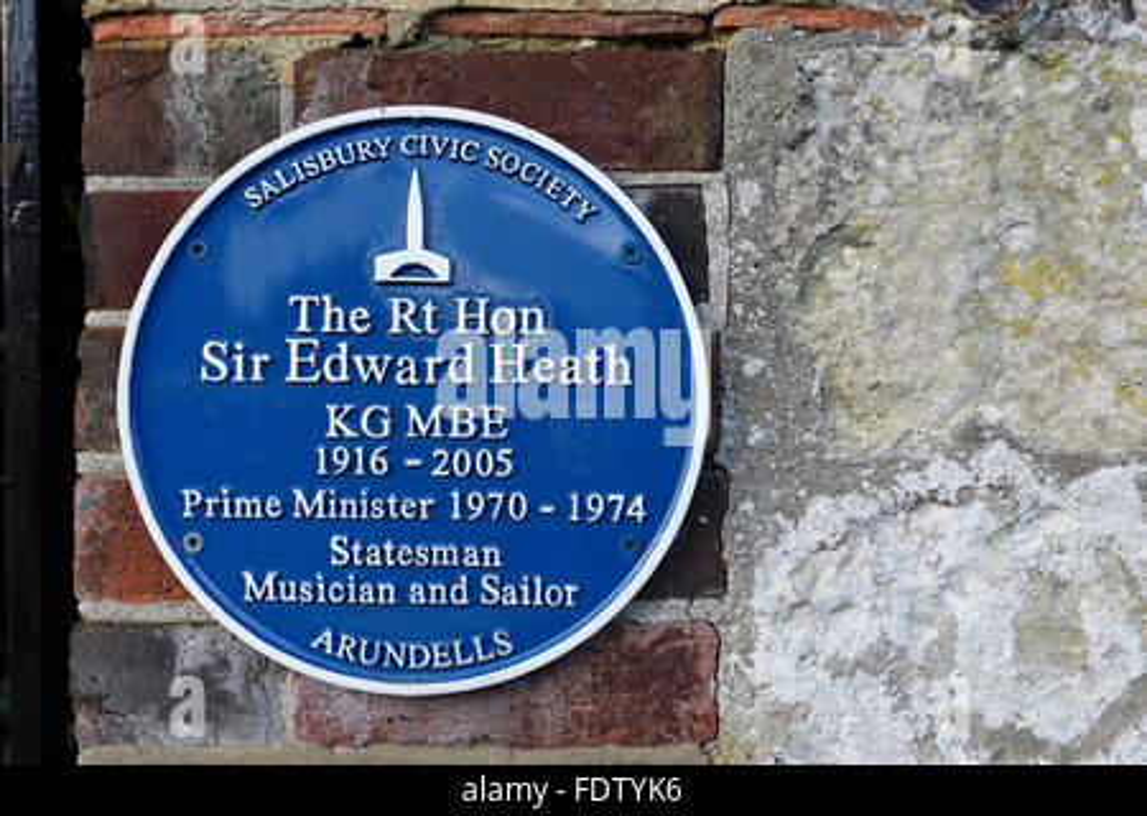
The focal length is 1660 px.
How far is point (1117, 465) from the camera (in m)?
0.86
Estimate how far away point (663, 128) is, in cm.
86.0
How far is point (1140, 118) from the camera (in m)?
0.85
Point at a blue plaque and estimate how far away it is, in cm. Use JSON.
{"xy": [411, 399], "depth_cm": 85.3}
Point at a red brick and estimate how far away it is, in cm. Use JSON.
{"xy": [544, 699], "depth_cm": 86.4}
